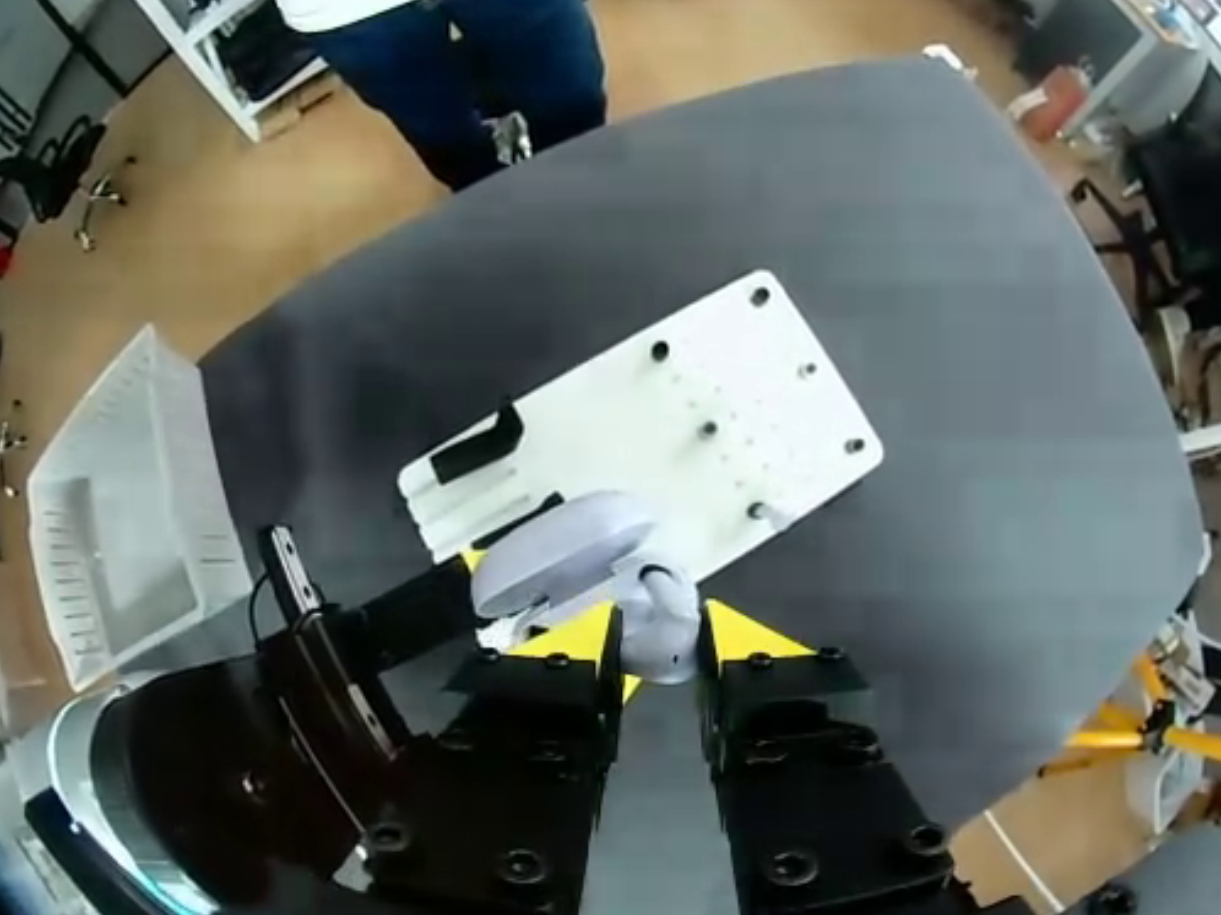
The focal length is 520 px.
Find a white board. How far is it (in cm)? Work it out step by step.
Location: (736, 432)
Opposite edges: (583, 366), (701, 578)
Apparent span = sqrt((701 - 583)^2 + (578 - 366)^2) = 243 px
Real span: about 15.7 cm
Depth = focal length * real span / apparent span = 520 * 15.7 / 243 = 33.6 cm
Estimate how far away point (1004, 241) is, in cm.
38.9
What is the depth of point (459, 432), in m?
0.332
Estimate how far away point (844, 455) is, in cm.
33.7
